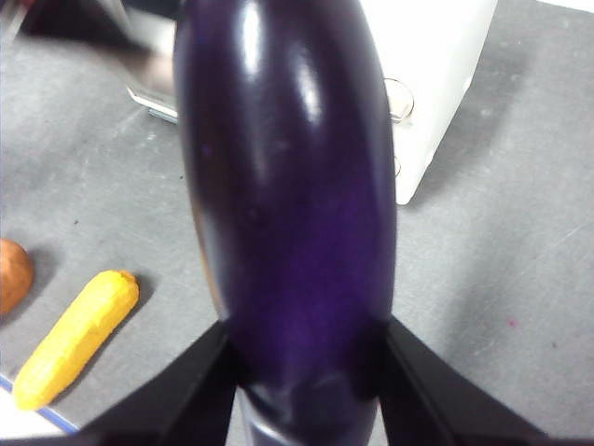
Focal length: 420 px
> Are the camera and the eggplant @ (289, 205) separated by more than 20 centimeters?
No.
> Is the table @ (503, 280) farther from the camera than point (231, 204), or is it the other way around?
the table @ (503, 280)
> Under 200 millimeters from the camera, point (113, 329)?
No.
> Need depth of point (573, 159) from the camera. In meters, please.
Estimated at 0.468 meters.
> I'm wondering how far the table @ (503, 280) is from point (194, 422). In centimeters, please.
Around 38.8 centimeters, point to point.
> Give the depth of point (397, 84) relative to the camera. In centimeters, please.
30.6 centimeters, roughly.
